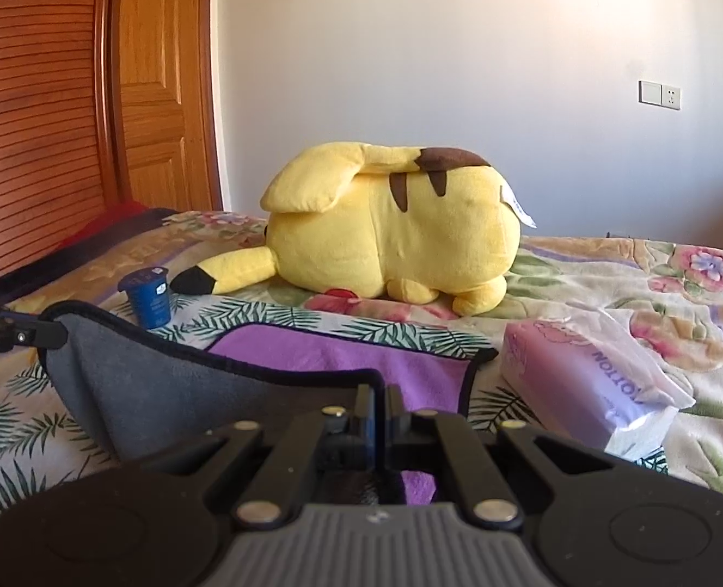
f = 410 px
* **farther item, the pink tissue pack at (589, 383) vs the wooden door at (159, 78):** The wooden door.
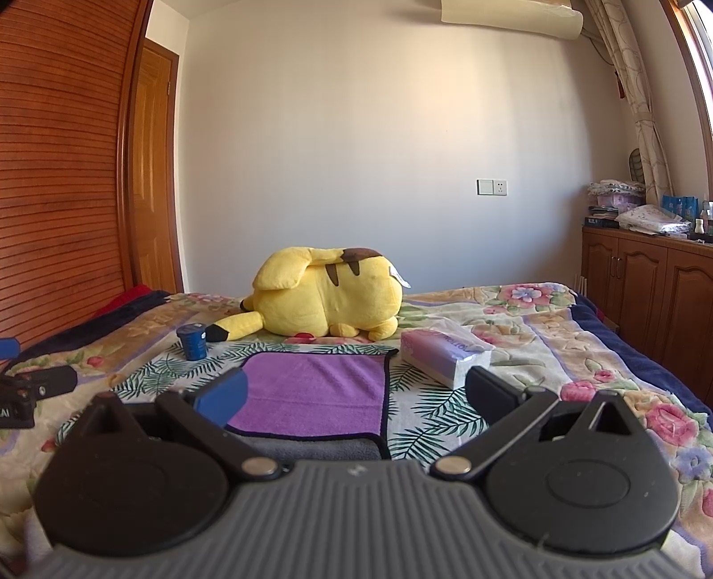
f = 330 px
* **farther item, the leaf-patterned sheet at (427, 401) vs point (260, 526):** The leaf-patterned sheet at (427, 401).
